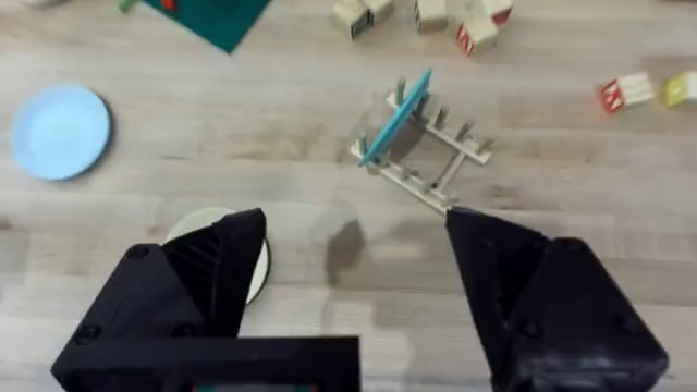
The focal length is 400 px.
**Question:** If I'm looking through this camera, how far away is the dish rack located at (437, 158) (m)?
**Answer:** 0.435 m

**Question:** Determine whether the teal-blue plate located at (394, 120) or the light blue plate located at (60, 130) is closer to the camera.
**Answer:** The teal-blue plate

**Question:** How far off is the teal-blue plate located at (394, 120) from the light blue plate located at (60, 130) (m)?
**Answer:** 0.396 m

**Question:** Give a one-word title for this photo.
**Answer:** Tabletop

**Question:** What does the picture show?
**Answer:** A black gripper is held above a light wooden surface with plates, a small rack and some lettered blocks on it.

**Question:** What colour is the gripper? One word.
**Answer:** Black

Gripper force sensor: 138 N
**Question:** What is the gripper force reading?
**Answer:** 138 N

